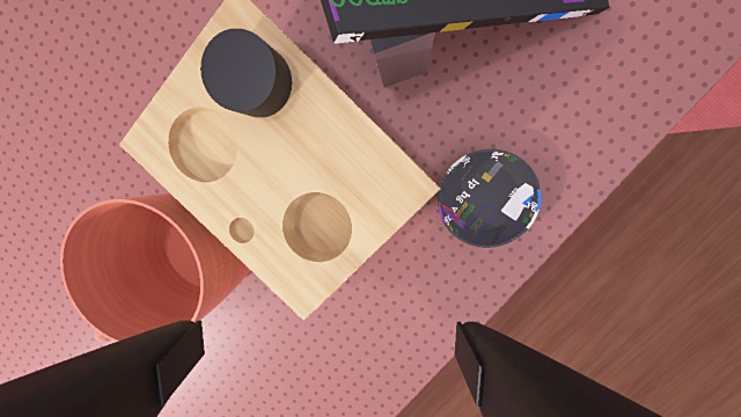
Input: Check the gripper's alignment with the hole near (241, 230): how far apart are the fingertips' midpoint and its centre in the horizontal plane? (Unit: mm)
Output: Approx. 74 millimetres.
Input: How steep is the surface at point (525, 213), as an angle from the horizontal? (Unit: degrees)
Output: Approx. 50 deg.
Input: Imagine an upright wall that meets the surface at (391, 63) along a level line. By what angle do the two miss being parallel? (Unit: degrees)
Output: Approx. 0 deg.
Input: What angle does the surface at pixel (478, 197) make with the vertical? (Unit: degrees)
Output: Approx. 90 deg.
